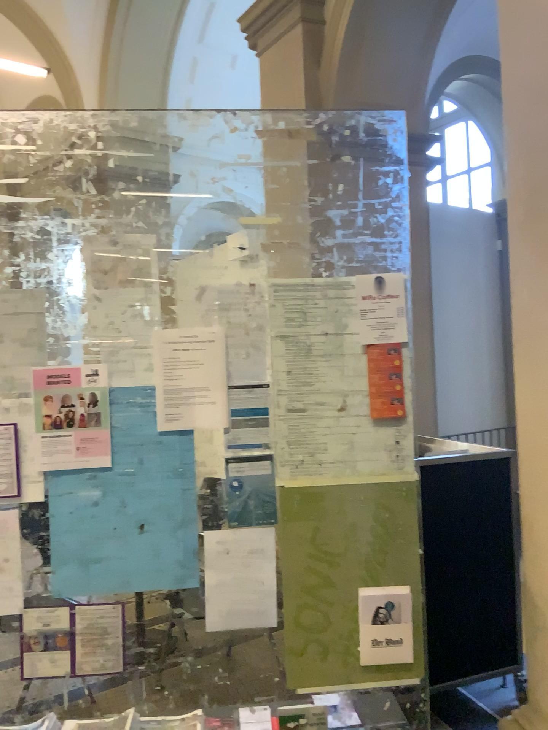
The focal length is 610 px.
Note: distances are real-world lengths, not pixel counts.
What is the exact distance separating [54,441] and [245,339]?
62 centimetres

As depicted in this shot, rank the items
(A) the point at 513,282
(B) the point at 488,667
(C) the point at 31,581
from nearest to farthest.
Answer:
1. (C) the point at 31,581
2. (A) the point at 513,282
3. (B) the point at 488,667

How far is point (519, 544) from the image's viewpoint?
7.62 feet

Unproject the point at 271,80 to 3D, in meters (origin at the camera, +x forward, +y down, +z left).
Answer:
(4.61, -2.11, 0.01)

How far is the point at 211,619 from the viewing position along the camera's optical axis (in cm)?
179

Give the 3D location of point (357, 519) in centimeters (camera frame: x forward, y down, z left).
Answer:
(184, 49, -25)

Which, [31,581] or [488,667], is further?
[488,667]

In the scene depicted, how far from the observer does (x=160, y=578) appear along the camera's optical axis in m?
1.77

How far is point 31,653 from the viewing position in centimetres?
174

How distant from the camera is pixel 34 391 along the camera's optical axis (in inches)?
68.6

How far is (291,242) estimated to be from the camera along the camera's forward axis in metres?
1.82

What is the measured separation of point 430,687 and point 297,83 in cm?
372

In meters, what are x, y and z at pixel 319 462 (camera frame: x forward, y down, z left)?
(1.84, 0.32, -0.14)

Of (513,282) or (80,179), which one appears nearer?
(80,179)

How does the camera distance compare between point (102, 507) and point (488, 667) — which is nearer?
point (102, 507)

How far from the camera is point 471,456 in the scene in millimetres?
2789

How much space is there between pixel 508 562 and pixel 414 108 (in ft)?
9.90

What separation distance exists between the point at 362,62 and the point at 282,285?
9.44ft

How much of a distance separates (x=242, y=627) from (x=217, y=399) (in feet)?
2.25

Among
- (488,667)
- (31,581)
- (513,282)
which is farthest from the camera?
(488,667)

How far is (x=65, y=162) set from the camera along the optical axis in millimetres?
1764

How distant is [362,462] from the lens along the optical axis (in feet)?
6.07

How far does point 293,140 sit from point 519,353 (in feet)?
3.85
